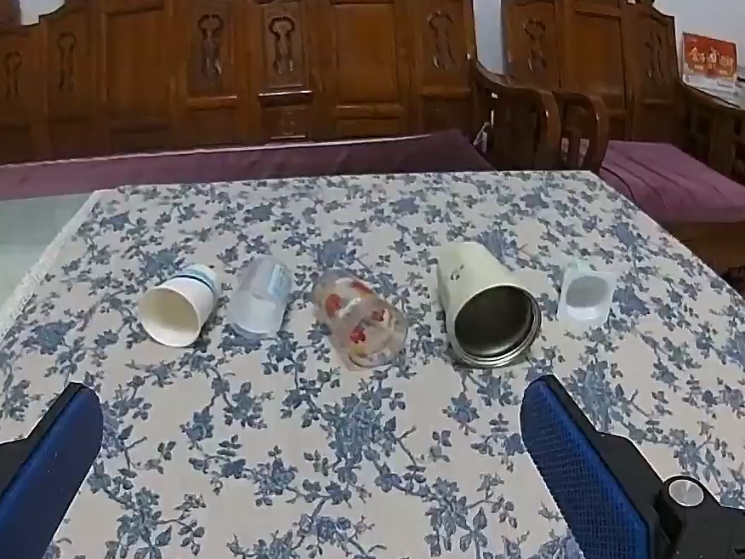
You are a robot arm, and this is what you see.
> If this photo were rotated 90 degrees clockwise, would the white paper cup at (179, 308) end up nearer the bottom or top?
top
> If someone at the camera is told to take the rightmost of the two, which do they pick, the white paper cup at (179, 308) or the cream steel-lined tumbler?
the cream steel-lined tumbler
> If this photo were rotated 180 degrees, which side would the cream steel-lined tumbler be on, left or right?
left
